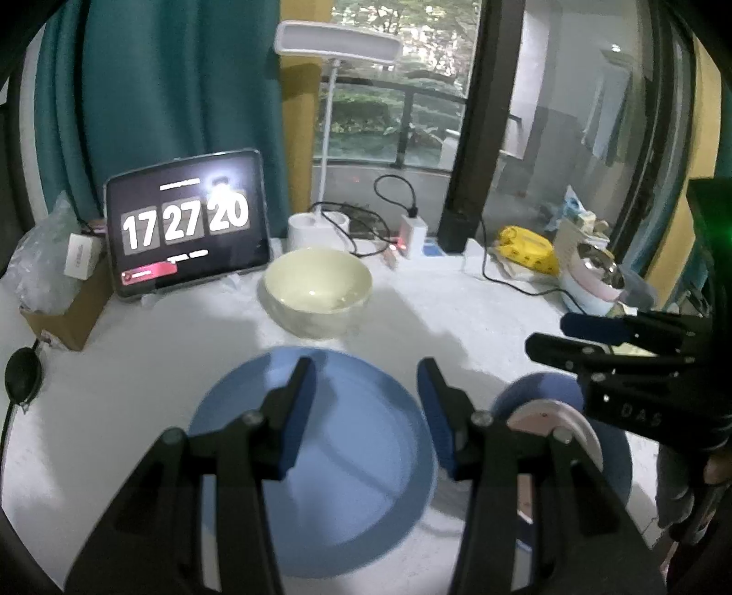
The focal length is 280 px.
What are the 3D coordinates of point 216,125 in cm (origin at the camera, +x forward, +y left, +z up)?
(30.4, 20.9, 24.1)

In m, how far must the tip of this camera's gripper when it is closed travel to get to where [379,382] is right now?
0.116

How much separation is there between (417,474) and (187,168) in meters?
0.443

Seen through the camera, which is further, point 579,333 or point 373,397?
point 373,397

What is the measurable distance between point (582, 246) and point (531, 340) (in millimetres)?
387

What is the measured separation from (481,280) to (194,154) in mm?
517

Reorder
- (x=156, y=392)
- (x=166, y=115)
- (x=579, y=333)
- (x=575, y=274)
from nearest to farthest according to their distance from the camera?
1. (x=579, y=333)
2. (x=156, y=392)
3. (x=166, y=115)
4. (x=575, y=274)

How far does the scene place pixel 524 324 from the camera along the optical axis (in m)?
0.374

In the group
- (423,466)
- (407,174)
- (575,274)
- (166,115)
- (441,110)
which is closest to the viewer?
(423,466)

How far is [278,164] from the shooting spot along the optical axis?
0.362 meters

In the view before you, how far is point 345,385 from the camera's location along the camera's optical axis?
25.1 cm

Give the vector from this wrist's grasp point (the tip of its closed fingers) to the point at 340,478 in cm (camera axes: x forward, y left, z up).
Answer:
(6.4, 1.9, -11.6)

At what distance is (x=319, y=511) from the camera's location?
16.7 cm

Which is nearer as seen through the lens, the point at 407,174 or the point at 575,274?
the point at 575,274

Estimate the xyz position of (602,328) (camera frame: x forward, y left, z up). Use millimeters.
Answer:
(138, -161, -22)

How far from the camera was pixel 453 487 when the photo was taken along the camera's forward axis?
19.7cm

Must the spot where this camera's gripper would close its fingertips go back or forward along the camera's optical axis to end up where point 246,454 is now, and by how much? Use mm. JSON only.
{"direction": "back", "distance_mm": 69}

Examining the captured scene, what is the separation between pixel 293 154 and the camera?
36.2cm

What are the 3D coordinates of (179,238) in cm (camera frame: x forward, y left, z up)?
(31.8, 25.3, 7.8)

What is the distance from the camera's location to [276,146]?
341mm

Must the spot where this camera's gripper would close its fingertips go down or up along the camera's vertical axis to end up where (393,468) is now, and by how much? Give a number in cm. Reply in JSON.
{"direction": "down", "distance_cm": 10.9}

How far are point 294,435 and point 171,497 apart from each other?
0.155ft

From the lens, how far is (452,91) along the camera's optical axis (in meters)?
0.448

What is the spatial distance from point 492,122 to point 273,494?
2.179 ft

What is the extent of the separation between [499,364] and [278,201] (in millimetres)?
391

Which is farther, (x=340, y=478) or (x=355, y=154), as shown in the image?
(x=355, y=154)

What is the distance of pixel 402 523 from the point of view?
146 millimetres
